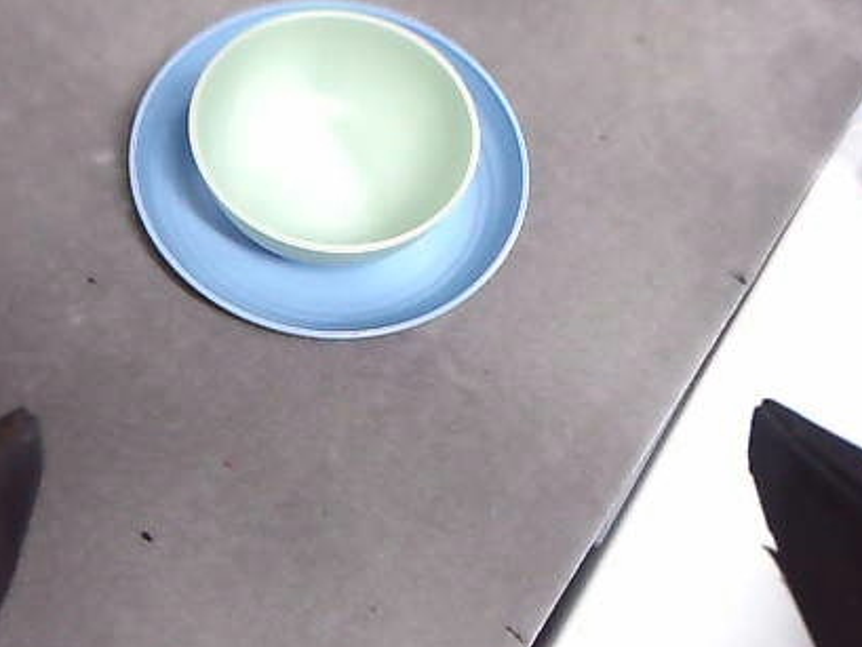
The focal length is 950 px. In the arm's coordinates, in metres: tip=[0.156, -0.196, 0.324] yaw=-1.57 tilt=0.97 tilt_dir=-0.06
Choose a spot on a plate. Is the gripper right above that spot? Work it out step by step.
Plate: pixel (490, 224)
Spot straight below the gripper: below the image
Error right in the image ~ 0.071 m
Error up in the image ~ 0.225 m
Image right, in the arm's axes = (cos(yaw), sin(yaw)) = (cos(-1.57), sin(-1.57)) = (0.001, -1.000)
Image up, in the arm's axes = (-sin(yaw), cos(yaw)) = (1.000, 0.001)
Move = error right * image right + error up * image up = 0.071 * (0.001, -1.000) + 0.225 * (1.000, 0.001) = (0.225, -0.071) m
Goal = tip + move = (0.156, -0.196) + (0.225, -0.071) = (0.381, -0.267) m
Length of the move = sqrt(0.225**2 + (-0.071)**2) = 0.236 m
Lined up (within 0.02 m)? 0.236 >= 0.02, so no
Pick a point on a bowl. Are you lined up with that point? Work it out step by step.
Bowl: pixel (336, 131)
Spot straight below the gripper: below the image
Error right in the image ~ -0.010 m
Error up in the image ~ 0.273 m
Image right, in the arm's axes = (cos(yaw), sin(yaw)) = (cos(-1.57), sin(-1.57)) = (0.001, -1.000)
Image up, in the arm's axes = (-sin(yaw), cos(yaw)) = (1.000, 0.001)
Move = error right * image right + error up * image up = -0.010 * (0.001, -1.000) + 0.273 * (1.000, 0.001) = (0.273, 0.010) m
Goal = tip + move = (0.156, -0.196) + (0.273, 0.010) = (0.429, -0.186) m
Length of the move = sqrt(0.273**2 + 0.010**2) = 0.273 m
Lined up (within 0.02 m)? 0.273 >= 0.02, so no
